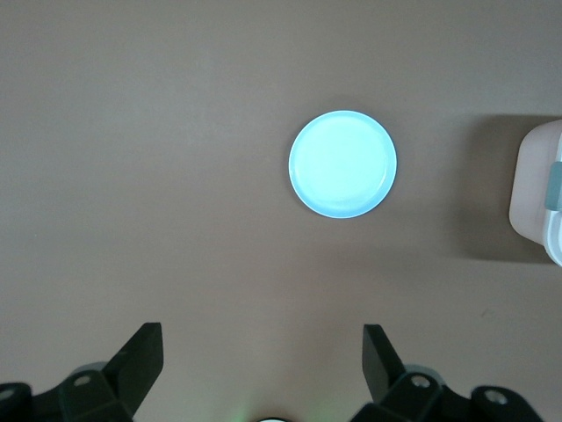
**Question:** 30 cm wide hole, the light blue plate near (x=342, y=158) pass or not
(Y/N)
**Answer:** Y

